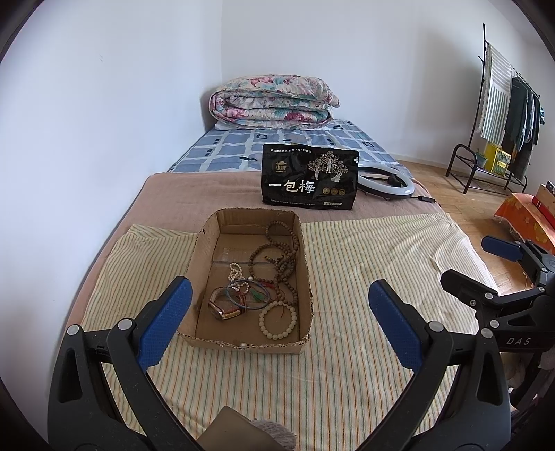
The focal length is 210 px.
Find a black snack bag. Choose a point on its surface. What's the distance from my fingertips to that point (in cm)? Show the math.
Where the fingertips would meet: at (278, 274), depth ≈ 13.1 cm
Black snack bag: at (299, 176), depth ≈ 50.6 cm
Ahead = object depth − fingertip depth = 50.6 − 13.1 = 37.5 cm
Right of the fingertips ≈ 5.1 cm
Down from the fingertips ≈ -13.8 cm
Straight-line distance = √(ahead² + right² + down²) = √(37.5² + 5.1² + (-13.8)²) = 40.3 cm
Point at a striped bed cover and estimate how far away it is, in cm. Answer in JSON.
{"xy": [332, 392], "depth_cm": 20.9}
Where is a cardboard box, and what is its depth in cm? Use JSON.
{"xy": [230, 235], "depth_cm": 43.5}
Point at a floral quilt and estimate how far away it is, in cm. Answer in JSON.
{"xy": [270, 101], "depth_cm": 107.0}
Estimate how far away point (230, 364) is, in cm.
23.9
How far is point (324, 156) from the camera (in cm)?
48.0
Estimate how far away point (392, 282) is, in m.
0.35
